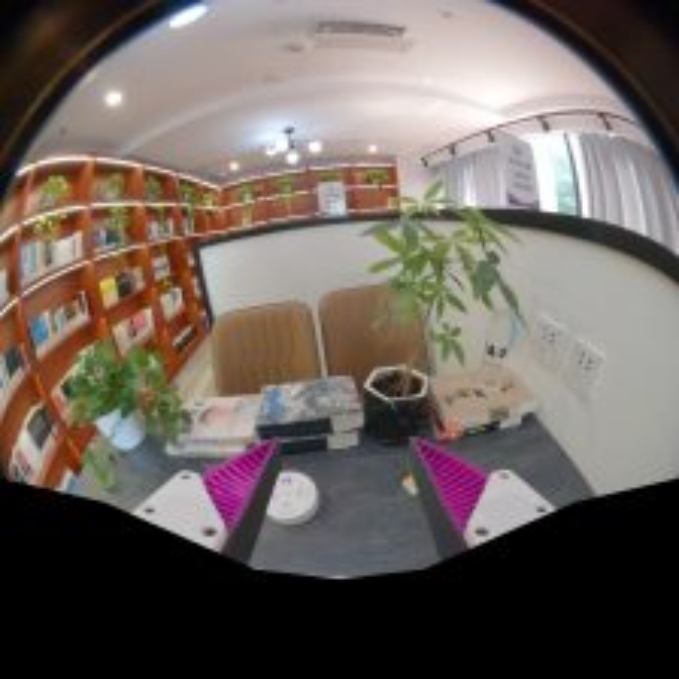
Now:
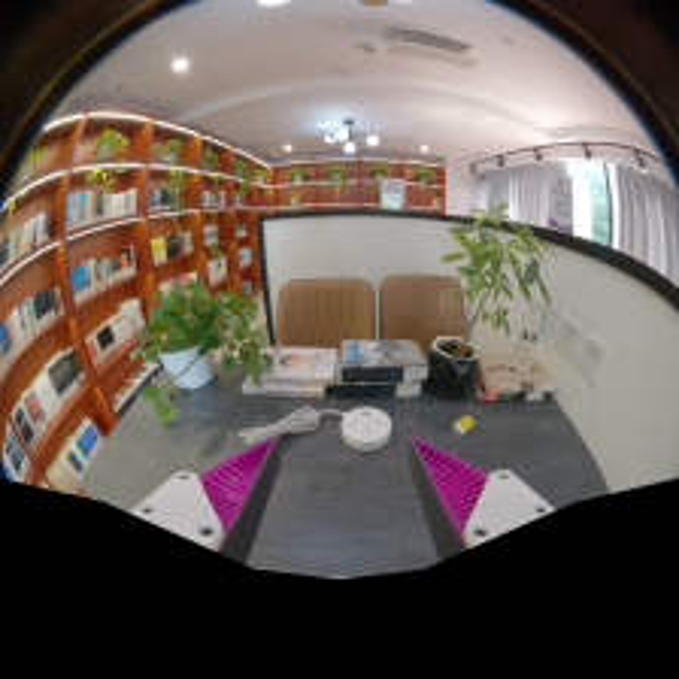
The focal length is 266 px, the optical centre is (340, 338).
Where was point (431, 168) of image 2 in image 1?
[382, 167]
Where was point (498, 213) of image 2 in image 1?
[432, 198]
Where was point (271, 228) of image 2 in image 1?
[208, 256]
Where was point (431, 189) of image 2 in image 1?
[384, 189]
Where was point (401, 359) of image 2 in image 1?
[328, 406]
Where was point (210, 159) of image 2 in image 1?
[154, 189]
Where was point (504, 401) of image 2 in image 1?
[471, 436]
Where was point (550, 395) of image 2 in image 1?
[531, 416]
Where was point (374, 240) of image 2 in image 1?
[316, 253]
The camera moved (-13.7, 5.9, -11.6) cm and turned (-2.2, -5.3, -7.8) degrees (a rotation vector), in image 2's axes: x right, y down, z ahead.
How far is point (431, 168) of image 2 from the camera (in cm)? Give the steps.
Same point in image 1: (382, 167)
Lens distortion: too large to triangulate
Depth by eye ~ 388.3 cm
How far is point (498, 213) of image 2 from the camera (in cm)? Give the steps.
Same point in image 1: (432, 198)
Lens distortion: too large to triangulate
Depth by eye ~ 46.3 cm
